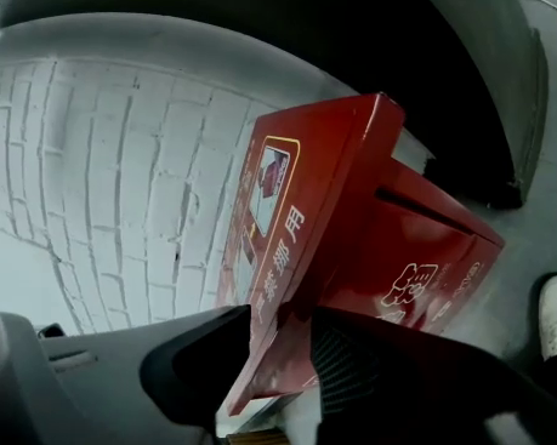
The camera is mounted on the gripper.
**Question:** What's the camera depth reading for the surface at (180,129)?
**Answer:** Close to 0.251 m.

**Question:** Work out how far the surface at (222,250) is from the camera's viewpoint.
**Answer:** I'd say 0.361 m.

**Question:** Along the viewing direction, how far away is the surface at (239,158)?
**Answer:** I'd estimate 0.294 m.

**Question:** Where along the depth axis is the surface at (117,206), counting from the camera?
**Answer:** Maybe 0.271 m.

